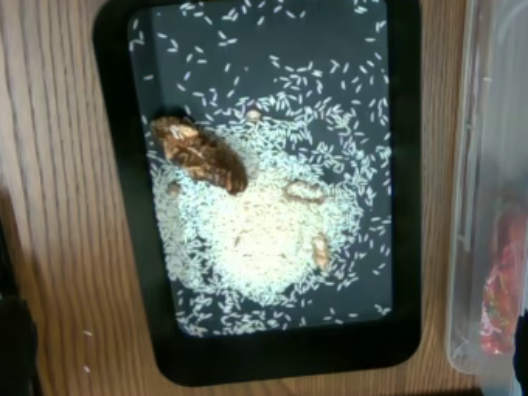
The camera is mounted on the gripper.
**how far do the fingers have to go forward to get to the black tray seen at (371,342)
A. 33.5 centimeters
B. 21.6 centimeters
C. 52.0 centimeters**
B. 21.6 centimeters

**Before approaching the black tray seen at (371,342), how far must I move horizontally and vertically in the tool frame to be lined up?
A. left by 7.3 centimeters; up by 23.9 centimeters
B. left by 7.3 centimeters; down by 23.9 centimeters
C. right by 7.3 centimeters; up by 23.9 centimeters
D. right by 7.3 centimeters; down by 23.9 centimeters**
D. right by 7.3 centimeters; down by 23.9 centimeters

